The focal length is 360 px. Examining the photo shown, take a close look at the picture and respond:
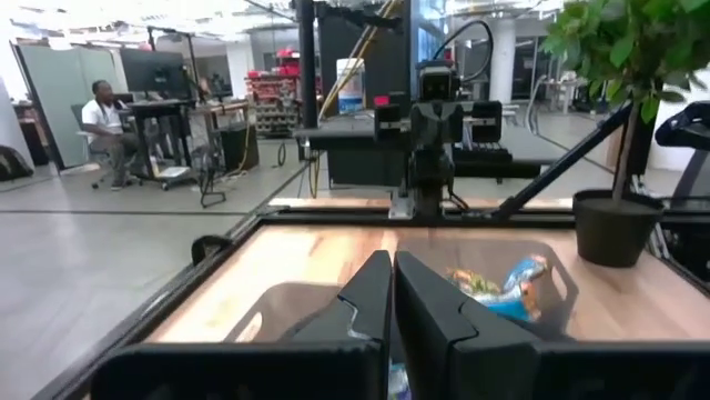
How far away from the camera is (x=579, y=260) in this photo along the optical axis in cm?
57.3

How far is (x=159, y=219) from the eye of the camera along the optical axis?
10.473 feet

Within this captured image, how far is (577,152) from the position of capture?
2.105ft

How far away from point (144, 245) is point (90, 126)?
7.301 feet

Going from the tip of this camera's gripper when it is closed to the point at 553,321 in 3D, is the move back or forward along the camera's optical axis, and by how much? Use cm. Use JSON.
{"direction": "forward", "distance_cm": 32.8}

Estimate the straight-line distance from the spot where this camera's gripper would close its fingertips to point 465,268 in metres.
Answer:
0.496

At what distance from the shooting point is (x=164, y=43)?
441.2cm

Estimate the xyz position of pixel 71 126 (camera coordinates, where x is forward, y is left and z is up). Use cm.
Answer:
(425.4, 343.4, 92.8)

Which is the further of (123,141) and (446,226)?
(123,141)

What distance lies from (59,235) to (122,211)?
0.542 m

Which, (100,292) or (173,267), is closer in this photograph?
(100,292)

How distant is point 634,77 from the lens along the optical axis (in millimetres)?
480

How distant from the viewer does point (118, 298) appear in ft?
6.723

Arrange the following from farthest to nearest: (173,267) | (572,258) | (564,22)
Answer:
1. (173,267)
2. (572,258)
3. (564,22)

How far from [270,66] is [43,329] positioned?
142.94 inches

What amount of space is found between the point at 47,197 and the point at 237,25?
297.1cm

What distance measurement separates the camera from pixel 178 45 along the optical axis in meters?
4.427

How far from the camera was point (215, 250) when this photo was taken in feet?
2.132

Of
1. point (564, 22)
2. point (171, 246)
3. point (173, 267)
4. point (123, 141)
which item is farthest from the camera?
point (123, 141)

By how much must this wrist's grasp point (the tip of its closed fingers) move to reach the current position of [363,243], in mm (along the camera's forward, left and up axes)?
(563, 1, -56)

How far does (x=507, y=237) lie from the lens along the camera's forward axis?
2.174 feet

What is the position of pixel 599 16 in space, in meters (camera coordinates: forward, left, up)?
(0.460, -0.313, 0.242)

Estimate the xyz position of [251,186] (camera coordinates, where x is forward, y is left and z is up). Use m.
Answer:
(3.989, 1.188, 0.195)

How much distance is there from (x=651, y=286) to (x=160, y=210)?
146.15 inches

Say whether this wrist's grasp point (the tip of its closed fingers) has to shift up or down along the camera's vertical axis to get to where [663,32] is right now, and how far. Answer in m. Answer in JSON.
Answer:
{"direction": "up", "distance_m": 0.226}

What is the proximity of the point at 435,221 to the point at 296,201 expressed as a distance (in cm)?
35.4

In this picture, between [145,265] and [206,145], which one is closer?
[145,265]
